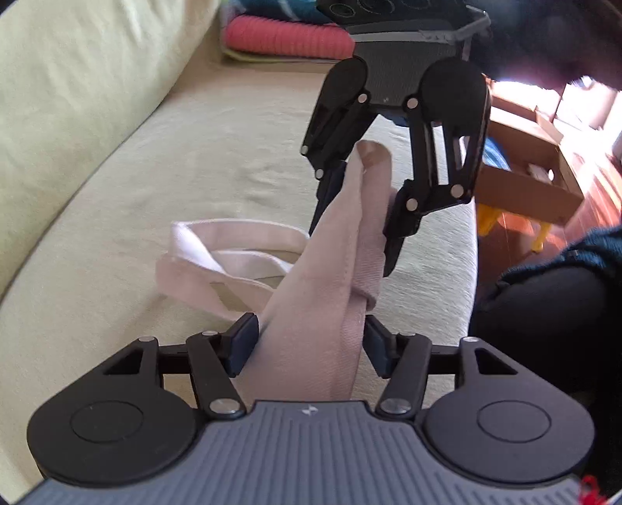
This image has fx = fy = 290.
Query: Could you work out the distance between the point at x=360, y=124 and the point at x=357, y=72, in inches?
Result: I get 1.2 in.
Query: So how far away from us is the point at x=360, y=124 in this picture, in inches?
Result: It's roughly 5.8 in from the lens.
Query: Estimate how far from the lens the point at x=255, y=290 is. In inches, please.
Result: Looks like 6.8 in.
